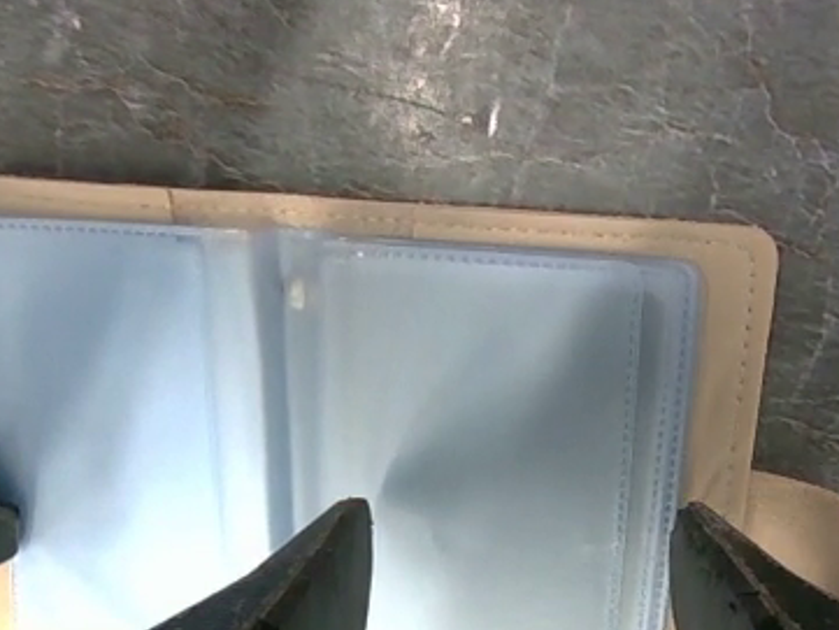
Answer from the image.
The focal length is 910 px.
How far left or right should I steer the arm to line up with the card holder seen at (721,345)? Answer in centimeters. Right by 3.4 cm.
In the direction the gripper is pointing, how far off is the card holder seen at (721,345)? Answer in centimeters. 2.3 cm.
